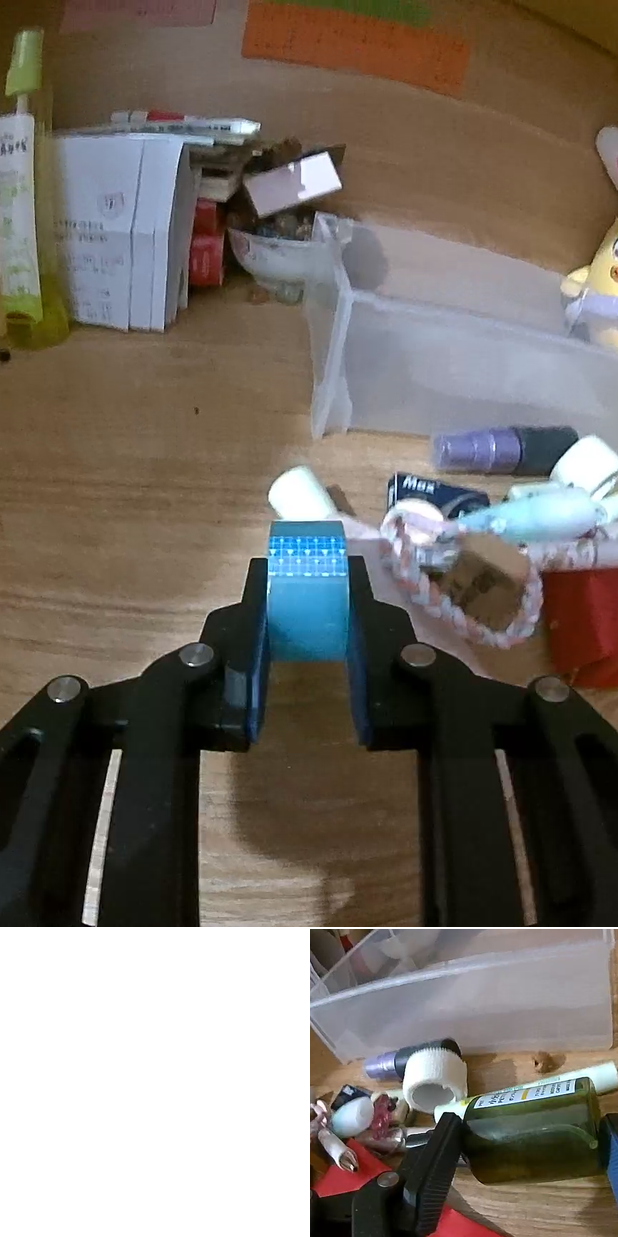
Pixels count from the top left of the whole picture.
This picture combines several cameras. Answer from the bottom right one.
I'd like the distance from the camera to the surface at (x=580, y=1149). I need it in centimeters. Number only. 10
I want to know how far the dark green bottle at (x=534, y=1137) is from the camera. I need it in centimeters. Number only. 11
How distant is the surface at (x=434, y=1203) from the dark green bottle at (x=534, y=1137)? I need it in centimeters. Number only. 4
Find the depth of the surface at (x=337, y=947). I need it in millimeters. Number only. 370
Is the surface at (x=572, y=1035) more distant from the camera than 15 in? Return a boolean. False
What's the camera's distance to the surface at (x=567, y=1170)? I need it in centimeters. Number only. 11
